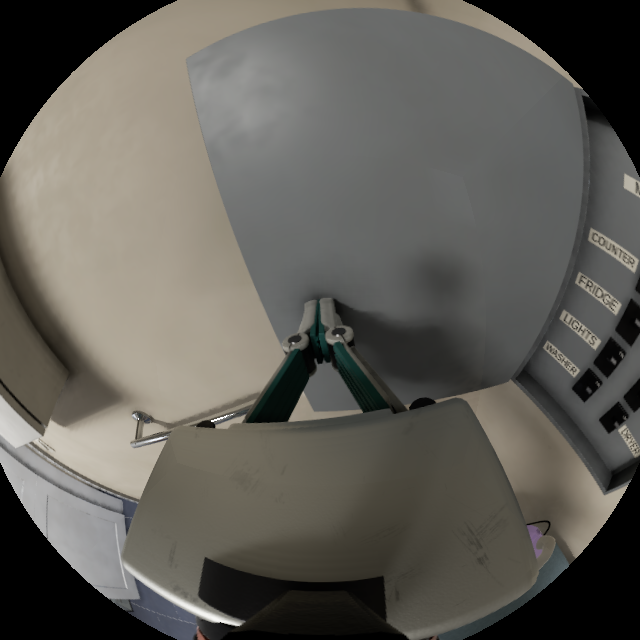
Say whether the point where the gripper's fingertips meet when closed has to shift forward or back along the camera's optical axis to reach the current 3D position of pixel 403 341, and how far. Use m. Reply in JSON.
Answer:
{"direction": "forward", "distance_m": 0.036}

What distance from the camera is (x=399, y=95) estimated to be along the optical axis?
2.82 inches

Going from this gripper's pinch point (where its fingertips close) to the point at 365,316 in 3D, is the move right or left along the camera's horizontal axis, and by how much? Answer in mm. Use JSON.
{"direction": "right", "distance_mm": 41}

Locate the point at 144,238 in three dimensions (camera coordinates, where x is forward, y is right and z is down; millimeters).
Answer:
(178, -210, -98)

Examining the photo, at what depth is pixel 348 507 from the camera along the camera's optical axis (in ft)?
0.097

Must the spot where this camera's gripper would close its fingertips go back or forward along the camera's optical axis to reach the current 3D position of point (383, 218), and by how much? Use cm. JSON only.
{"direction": "back", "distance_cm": 4.0}

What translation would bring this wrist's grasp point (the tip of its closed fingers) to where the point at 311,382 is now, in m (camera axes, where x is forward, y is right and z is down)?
(0.094, -0.012, 0.082)

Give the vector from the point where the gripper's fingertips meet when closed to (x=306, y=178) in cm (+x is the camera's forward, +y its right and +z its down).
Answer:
(-5.4, -1.0, -9.3)

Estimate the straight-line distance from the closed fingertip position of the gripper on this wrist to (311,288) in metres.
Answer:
0.027

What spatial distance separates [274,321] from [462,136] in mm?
226

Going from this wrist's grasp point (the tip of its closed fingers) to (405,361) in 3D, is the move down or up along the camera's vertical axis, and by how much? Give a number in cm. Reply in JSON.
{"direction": "down", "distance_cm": 4.9}

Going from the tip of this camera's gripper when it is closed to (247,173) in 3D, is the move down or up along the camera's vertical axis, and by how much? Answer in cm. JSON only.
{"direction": "up", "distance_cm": 10.1}

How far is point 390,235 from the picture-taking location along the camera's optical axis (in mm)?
140

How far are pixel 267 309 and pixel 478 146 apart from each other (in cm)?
22.6

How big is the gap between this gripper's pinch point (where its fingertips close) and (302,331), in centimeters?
3.9

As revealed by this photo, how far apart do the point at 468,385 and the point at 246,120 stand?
1.336 feet

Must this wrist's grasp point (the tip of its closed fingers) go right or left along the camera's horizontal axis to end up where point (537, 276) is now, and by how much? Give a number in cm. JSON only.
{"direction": "right", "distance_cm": 23.3}

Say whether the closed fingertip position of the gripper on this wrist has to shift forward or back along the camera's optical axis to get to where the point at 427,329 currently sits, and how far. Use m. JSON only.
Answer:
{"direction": "forward", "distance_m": 0.023}

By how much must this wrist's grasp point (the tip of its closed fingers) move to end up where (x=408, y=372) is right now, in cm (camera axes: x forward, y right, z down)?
(7.1, 11.0, 6.6)

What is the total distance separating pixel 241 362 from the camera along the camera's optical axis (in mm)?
334
